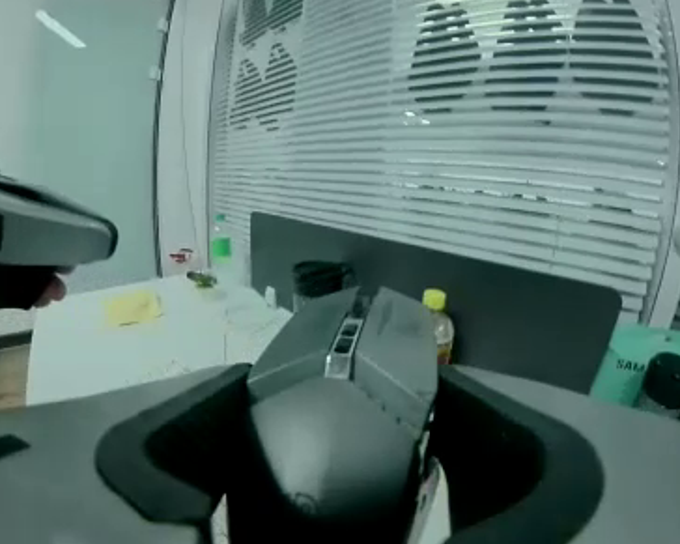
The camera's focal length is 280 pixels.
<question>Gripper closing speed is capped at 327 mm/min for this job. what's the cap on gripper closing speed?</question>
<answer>The closing speed is capped at 327 mm/min.</answer>
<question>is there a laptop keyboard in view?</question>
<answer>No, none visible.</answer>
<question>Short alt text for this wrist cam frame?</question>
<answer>Gripper holding a dark computer mouse</answer>
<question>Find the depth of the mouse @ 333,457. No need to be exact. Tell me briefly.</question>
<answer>About 8 centimetres.</answer>
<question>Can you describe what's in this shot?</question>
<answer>A dark grey computer mouse sits between the gripper's black-edged fingers, with a white table, bottles, a dark panel and window blinds behind it.</answer>
